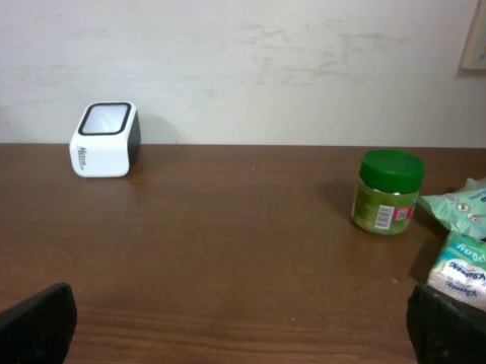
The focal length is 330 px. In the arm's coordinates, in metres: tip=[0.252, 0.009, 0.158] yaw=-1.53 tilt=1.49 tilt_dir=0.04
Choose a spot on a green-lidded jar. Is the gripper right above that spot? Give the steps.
Green-lidded jar: pixel (393, 168)
Where the gripper would land: below the picture
Offset right in the picture ~ 0.163 m
Offset up in the picture ~ 0.250 m
Picture right, in the arm's axes = (cos(yaw), sin(yaw)) = (cos(-1.53), sin(-1.53)) = (0.041, -0.999)
Picture up, in the arm's axes = (-sin(yaw), cos(yaw)) = (0.999, 0.041)
Move = offset right * picture right + offset up * picture up = 0.163 * (0.041, -0.999) + 0.250 * (0.999, 0.041) = (0.256, -0.153) m
Goal = tip + move = (0.252, 0.009) + (0.256, -0.153) = (0.508, -0.144) m
Distance to move = sqrt(0.256**2 + (-0.153)**2) = 0.298 m
Lined up (within 0.02 m)? 0.298 >= 0.02, so no
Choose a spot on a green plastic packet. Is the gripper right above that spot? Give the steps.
Green plastic packet: pixel (478, 211)
Where the gripper would land: below the picture
Offset right in the picture ~ 0.266 m
Offset up in the picture ~ 0.240 m
Picture right, in the arm's axes = (cos(yaw), sin(yaw)) = (cos(-1.53), sin(-1.53)) = (0.041, -0.999)
Picture up, in the arm's axes = (-sin(yaw), cos(yaw)) = (0.999, 0.041)
Move = offset right * picture right + offset up * picture up = 0.266 * (0.041, -0.999) + 0.240 * (0.999, 0.041) = (0.251, -0.256) m
Goal = tip + move = (0.252, 0.009) + (0.251, -0.256) = (0.503, -0.247) m
Distance to move = sqrt(0.251**2 + (-0.256)**2) = 0.359 m
Lined up (within 0.02 m)? 0.359 >= 0.02, so no
